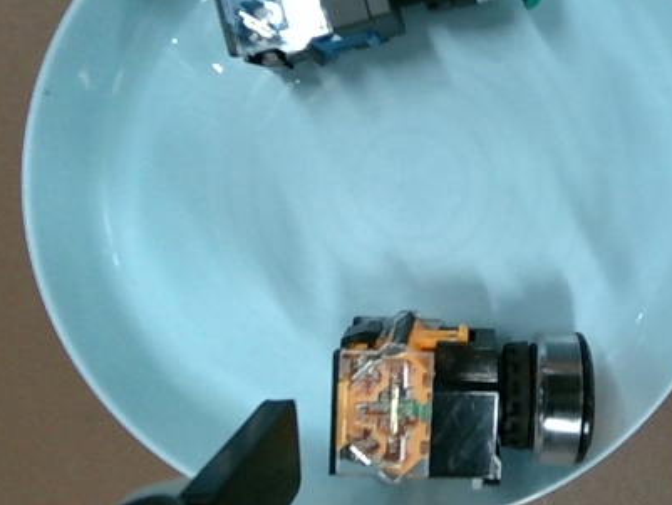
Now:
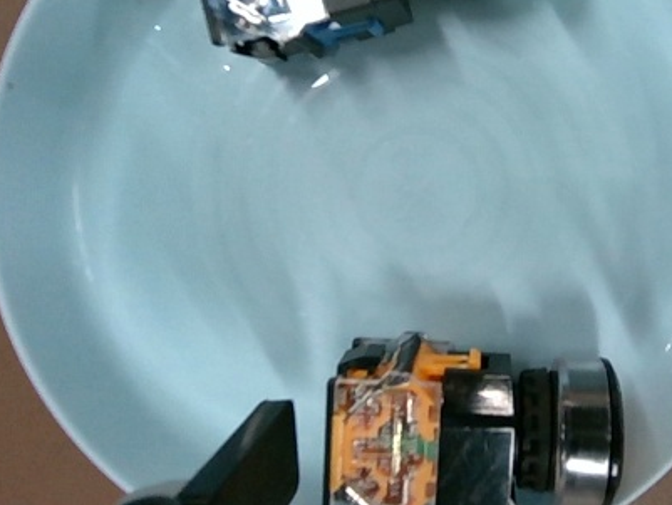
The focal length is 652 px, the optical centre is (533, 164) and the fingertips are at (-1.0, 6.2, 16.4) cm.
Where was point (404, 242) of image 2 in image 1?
[399, 231]
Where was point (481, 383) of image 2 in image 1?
[469, 354]
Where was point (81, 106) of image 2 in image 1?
[108, 110]
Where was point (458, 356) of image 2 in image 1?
[448, 331]
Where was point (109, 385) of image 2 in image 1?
[138, 361]
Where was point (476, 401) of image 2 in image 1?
[464, 370]
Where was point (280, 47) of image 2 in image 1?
[288, 57]
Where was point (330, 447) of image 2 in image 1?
[336, 409]
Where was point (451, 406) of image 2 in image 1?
[442, 374]
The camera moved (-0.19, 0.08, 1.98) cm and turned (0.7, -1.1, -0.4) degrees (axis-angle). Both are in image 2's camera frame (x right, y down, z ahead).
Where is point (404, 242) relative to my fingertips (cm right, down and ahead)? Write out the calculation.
Match in image 1: (399, 231)
Lens distortion: small
With the camera's turn undone = (399, 231) rotated by (-0.7, 1.1, 0.4) degrees = (411, 238)
Disparity in x = 411 − 404 = 7 px, too small to triangulate
Estimated depth ≈ 17.0 cm
Right of the camera = (x − centre x) × depth / focal length = (404 − 533) × 17.0 / 652 = -3.4 cm
Down from the camera = (y − centre y) × depth / focal length = (242 − 164) × 17.0 / 652 = 2.0 cm
Offset = (right, down, depth) − fingertips = (-3.4, 2.0, 17.0) − (-1.0, 6.2, 16.4) = (-2.4, -4.2, 0.6) cm
Would closing now pinch that exact spot? no
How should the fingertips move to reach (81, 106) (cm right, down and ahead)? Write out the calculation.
Match in image 1: (108, 110)
Lens distortion: small
With the camera's turn undone = (108, 110) rotated by (-0.7, 1.1, 0.4) degrees = (126, 116)
Disparity in x = 126 − 81 = 45 px
Pixels from centre = 126 − 533 = -407 px
Depth = (focal length × move right − pixels from centre × move ahead) / disparity = (652 × (-0.19) − (-407) × 1.98) / 45 = (-123.88 − (-805.86)) / 45 = 681.98 / 45 = 15.2 cm
Right of the camera ≈ -10.7 cm
Down from the camera ≈ -1.4 cm
Offset = (right, down, depth) − fingertips = (-10.7, -1.4, 15.2) − (-1.0, 6.2, 16.4) = (-9.7, -7.6, -1.2) cm
Would closing now pinch that exact spot? no
